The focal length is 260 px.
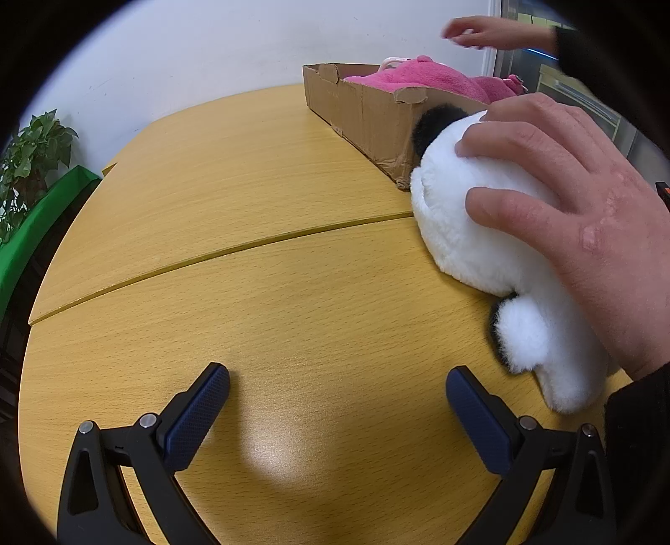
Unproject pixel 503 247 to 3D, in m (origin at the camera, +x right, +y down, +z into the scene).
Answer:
(0.082, -0.020, 0.106)

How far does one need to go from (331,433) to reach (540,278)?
0.399ft

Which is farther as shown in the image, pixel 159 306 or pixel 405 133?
pixel 405 133

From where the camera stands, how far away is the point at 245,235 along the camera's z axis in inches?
6.81

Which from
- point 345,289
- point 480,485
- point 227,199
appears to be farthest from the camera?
point 227,199

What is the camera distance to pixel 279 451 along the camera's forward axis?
0.314 ft

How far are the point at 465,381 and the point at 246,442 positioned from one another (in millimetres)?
98

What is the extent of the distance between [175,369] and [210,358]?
0.073 feet

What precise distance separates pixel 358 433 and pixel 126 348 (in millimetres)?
144

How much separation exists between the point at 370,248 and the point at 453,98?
0.460 ft

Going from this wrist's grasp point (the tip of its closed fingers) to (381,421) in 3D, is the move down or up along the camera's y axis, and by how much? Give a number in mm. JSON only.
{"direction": "down", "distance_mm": 25}

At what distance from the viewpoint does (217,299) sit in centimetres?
14.2

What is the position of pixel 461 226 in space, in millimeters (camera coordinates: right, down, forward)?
(66, -32, 121)

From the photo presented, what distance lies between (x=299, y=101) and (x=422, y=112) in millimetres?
422

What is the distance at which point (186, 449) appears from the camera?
0.210 feet

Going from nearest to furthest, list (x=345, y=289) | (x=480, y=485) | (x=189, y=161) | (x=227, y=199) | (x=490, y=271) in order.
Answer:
(x=480, y=485) → (x=490, y=271) → (x=345, y=289) → (x=227, y=199) → (x=189, y=161)

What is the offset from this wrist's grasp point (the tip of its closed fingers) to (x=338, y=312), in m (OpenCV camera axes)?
(0.002, -0.022, 0.006)

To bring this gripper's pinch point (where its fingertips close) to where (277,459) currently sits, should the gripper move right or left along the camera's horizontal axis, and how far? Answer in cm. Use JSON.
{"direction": "left", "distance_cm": 2.5}

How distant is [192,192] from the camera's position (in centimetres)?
21.7

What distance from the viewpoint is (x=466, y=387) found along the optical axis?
0.085 meters

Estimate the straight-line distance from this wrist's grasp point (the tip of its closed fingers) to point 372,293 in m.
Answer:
0.041

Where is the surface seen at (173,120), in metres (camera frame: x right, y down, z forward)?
(-0.439, -0.459, 0.490)

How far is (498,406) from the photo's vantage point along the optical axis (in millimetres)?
68

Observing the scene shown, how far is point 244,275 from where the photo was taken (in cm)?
15.2

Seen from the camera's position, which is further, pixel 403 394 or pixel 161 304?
pixel 161 304

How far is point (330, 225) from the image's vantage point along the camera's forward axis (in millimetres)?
178
